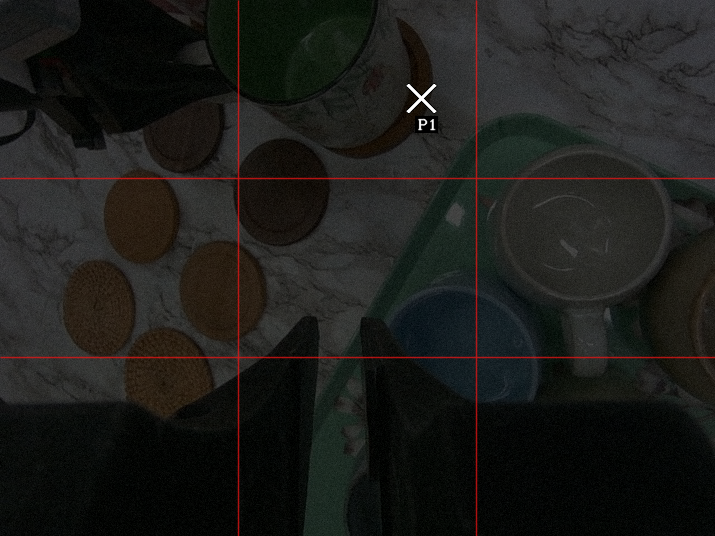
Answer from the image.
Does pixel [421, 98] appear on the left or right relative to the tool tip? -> Right.
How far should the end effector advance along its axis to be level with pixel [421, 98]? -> 8.5 inches.
